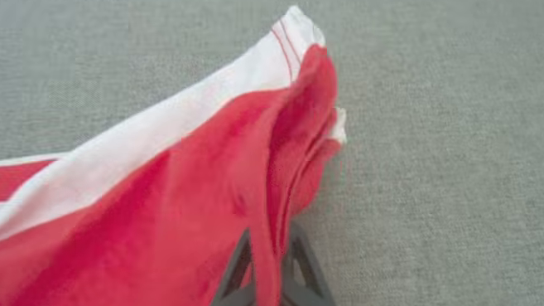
- camera depth of point (454, 222) (inches): 6.3
- depth reading for point (349, 261) (inches): 6.1
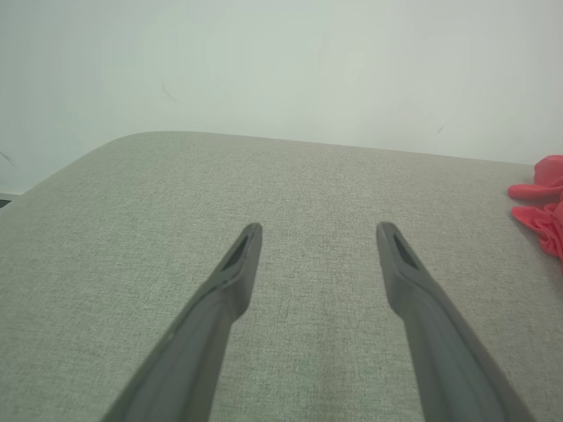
- camera depth of point (17, 173) (inches): 29.7
- depth reading for point (388, 346) (inches): 7.0
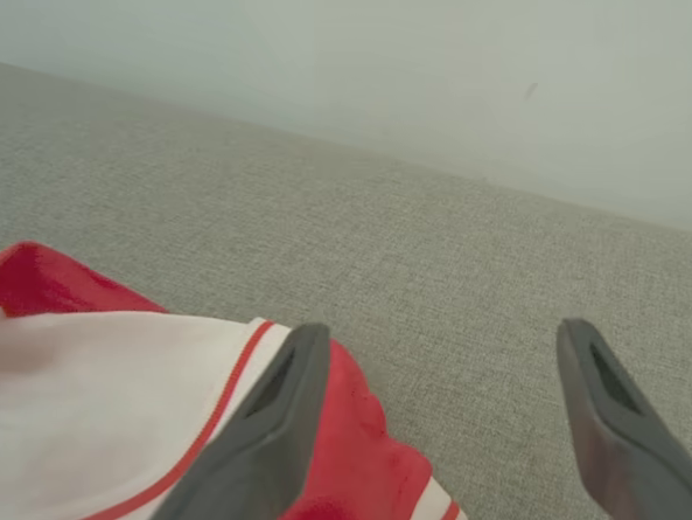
- camera depth of point (140, 255) (inches): 11.3
- depth reading for point (630, 245) (inches): 11.1
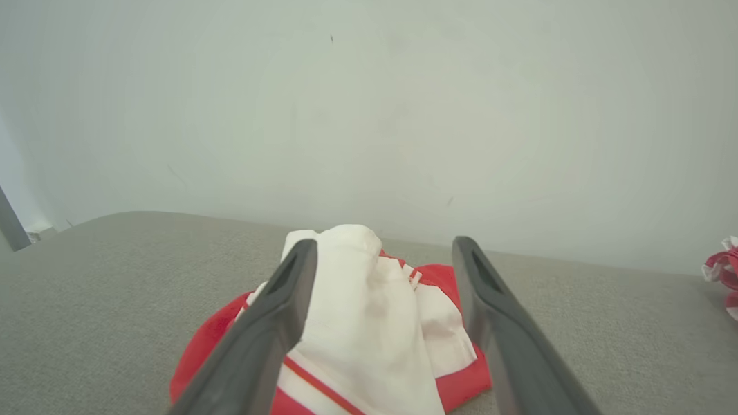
- camera depth of point (393, 392) (inches): 6.4
- depth reading for point (133, 56) (inches): 26.5
